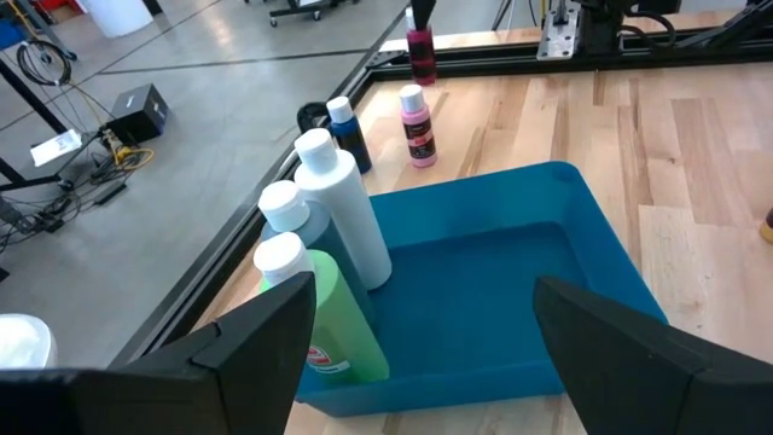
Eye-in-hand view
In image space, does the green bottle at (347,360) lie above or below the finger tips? below
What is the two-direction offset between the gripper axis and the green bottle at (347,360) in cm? 3.8 left / 11.7 down
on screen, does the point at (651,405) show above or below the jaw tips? below
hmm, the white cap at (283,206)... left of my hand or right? left
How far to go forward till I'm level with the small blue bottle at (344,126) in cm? 39.0
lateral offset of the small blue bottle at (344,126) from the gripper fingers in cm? 6.6 left
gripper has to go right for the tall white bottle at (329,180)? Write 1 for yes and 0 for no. 0
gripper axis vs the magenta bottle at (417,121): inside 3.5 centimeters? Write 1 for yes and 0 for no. 1
